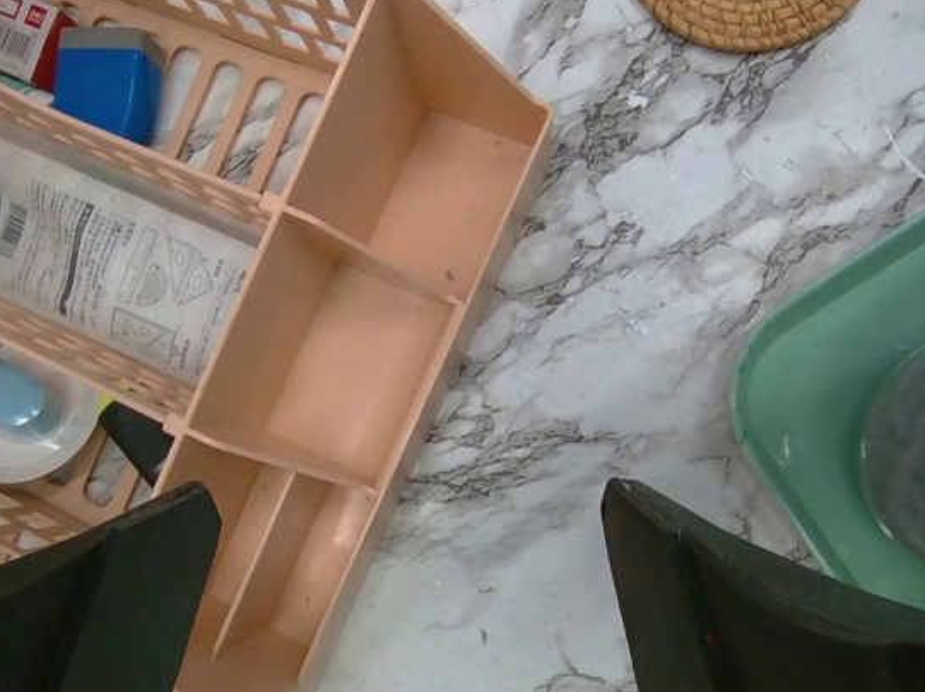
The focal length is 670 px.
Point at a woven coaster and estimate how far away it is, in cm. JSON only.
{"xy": [744, 23], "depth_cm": 27.8}
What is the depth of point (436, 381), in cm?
26.2
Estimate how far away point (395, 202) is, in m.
0.30
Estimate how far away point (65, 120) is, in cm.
24.2
